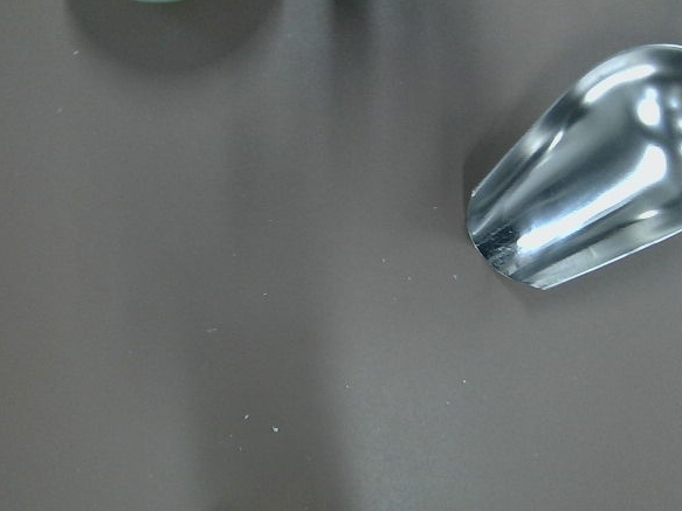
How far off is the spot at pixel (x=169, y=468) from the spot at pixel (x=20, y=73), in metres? 0.261 metres.
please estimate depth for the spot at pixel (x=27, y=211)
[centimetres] 33.2 centimetres.
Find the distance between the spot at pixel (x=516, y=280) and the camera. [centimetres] 31.6 centimetres.
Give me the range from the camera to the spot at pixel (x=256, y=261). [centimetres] 32.9 centimetres.
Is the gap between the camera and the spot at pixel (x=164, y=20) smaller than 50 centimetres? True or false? True.
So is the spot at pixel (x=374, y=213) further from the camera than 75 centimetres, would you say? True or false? False.
